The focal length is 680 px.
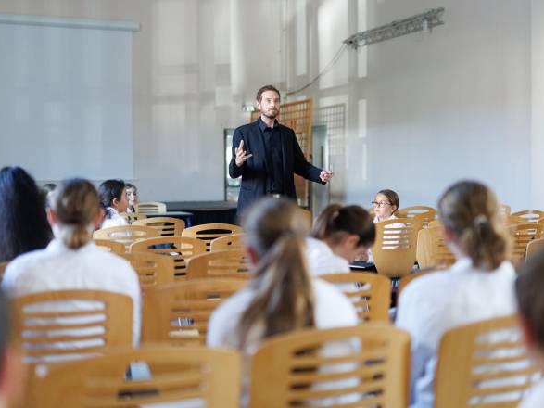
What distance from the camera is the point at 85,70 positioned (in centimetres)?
1162

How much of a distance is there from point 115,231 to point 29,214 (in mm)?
1367

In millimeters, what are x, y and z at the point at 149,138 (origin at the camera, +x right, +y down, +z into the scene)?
(-2193, -1171, 12268)

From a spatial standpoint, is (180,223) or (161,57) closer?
(180,223)

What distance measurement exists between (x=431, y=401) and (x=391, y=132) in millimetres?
8969

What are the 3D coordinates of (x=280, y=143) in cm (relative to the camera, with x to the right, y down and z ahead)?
(6, -46, 516)

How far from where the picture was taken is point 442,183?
31.4 ft

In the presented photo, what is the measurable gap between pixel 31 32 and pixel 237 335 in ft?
35.6

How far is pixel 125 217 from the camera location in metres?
6.80

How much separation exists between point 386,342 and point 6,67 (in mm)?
10859

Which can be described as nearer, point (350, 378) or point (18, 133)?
point (350, 378)

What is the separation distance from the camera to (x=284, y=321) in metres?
1.63

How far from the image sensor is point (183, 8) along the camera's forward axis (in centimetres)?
1244

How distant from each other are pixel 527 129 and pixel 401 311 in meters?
6.87

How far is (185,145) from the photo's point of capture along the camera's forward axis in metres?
12.5

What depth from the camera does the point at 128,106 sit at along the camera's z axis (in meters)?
12.0

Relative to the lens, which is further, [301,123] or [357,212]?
[301,123]

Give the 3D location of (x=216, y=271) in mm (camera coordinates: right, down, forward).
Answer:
(-260, 314, 3202)

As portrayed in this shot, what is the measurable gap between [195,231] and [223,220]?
5870mm

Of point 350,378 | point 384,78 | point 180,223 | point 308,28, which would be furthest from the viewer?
point 308,28

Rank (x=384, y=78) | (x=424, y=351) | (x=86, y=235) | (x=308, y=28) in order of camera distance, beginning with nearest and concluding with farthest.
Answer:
(x=424, y=351)
(x=86, y=235)
(x=384, y=78)
(x=308, y=28)

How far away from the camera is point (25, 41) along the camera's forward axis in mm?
11241

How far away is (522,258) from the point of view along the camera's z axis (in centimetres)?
464
